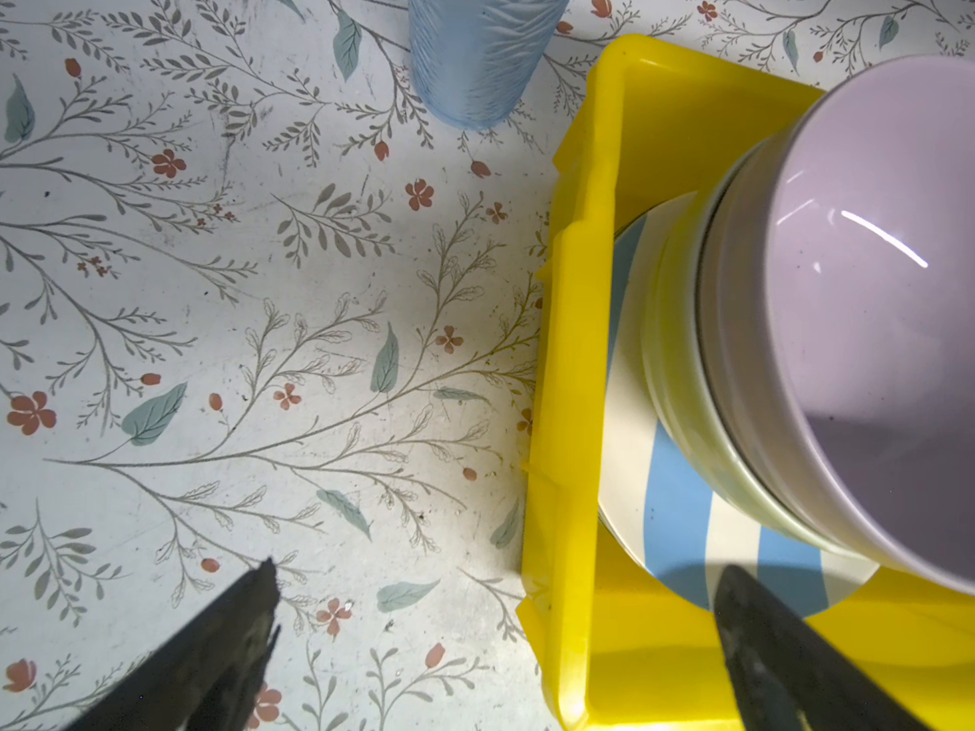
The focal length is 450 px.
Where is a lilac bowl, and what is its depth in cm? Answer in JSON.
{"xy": [924, 297], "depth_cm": 17.9}
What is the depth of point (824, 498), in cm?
11.8
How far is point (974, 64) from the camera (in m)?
0.133
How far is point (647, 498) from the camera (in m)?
0.210
